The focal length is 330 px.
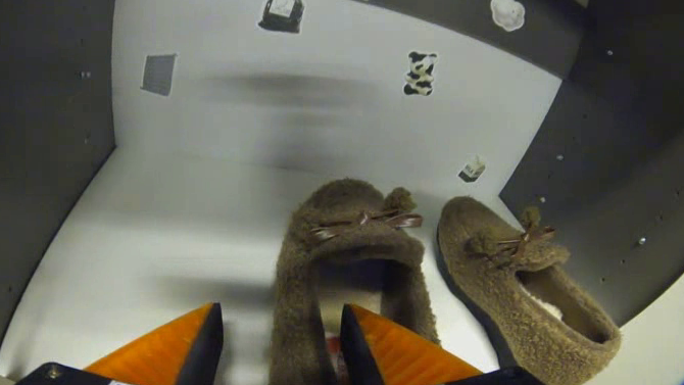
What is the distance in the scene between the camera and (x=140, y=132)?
0.827 ft

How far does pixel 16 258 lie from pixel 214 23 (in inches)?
9.13

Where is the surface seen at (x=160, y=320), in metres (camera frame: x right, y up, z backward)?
(-0.097, -0.084, -0.149)

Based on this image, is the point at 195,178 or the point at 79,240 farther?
the point at 195,178

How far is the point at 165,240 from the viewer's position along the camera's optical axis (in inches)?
7.75

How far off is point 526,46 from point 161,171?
0.401 metres

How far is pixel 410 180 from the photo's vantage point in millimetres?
390

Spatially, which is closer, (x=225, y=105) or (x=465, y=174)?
(x=225, y=105)

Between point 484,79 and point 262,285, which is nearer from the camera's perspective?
point 262,285

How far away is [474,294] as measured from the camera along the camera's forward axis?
0.237 meters

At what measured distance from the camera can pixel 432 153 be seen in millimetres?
367

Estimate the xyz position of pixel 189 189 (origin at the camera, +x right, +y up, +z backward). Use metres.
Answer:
(-0.125, 0.002, -0.249)

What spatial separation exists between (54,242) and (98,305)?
6.5 cm

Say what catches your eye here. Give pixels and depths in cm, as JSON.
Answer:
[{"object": "shoe cabinet", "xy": [144, 241], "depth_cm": 18.9}, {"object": "back wall", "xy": [287, 108], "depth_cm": 28.0}]

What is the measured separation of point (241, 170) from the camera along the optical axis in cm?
29.7

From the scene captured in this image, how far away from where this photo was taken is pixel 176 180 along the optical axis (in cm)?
25.2

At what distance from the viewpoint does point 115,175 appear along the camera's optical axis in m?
0.226

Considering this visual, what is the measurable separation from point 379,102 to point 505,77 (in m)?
0.156
